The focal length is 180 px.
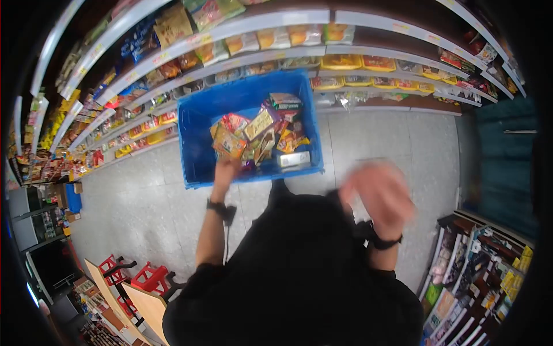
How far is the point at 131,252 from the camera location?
5.587ft

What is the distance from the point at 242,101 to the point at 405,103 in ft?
7.420

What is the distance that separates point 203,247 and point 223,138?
0.594 metres

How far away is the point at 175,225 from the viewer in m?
1.571

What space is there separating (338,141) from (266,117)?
0.800m

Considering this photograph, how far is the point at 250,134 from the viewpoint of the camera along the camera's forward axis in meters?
0.831

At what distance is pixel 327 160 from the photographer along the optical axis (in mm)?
1377

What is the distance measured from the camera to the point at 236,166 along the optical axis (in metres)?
0.552

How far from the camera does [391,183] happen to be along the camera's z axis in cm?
16.2

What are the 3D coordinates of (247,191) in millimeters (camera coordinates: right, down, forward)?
(-225, 120, 1472)

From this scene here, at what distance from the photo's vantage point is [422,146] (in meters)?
1.284

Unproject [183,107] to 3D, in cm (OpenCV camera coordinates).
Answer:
(-41.9, -32.4, 69.6)

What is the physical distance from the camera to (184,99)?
671 mm

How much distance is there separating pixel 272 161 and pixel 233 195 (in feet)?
2.274

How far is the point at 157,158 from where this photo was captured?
1.454 metres

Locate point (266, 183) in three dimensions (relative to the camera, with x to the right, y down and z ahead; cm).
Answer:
(-7.0, 4.9, 147.7)
